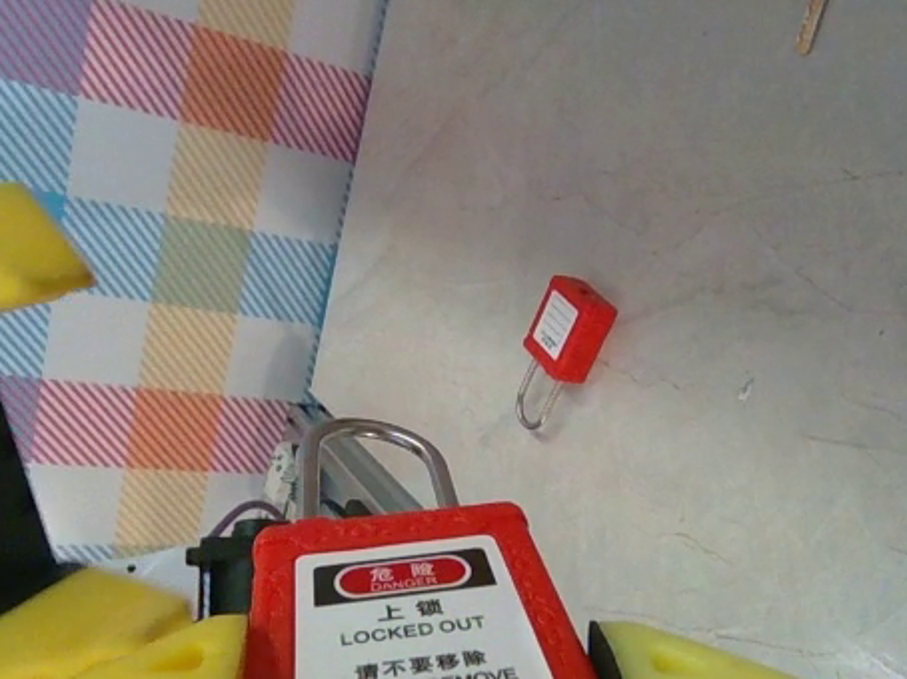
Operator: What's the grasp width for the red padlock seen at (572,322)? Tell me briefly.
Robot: Probably around 1.6 in.
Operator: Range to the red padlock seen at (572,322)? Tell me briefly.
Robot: That's 15.9 in.
